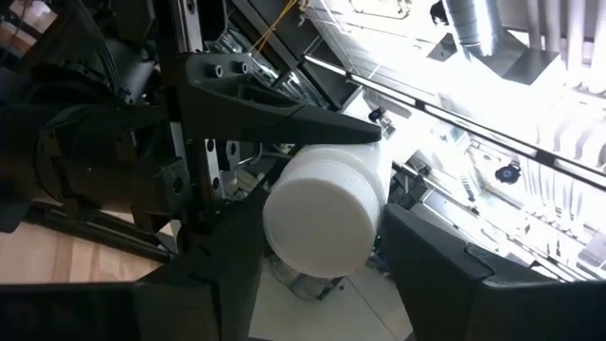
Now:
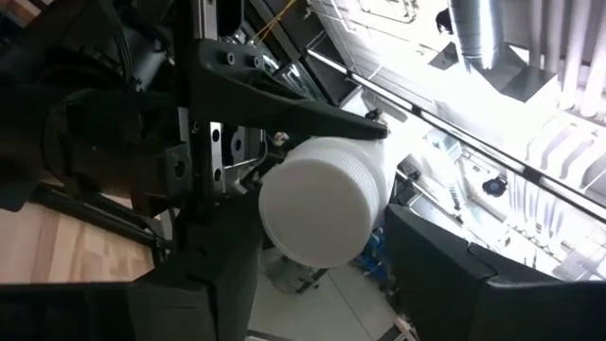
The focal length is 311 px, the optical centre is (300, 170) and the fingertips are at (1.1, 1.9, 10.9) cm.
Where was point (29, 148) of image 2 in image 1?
[21, 167]
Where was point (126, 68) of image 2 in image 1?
[113, 80]
